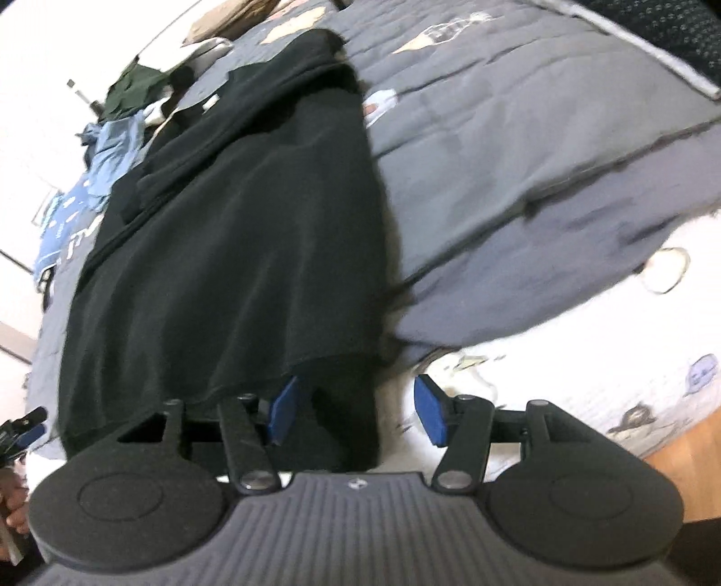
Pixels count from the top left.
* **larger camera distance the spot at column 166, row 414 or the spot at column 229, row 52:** spot at column 229, row 52
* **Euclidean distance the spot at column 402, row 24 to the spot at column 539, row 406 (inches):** 19.7
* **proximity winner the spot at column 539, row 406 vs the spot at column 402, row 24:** spot at column 539, row 406
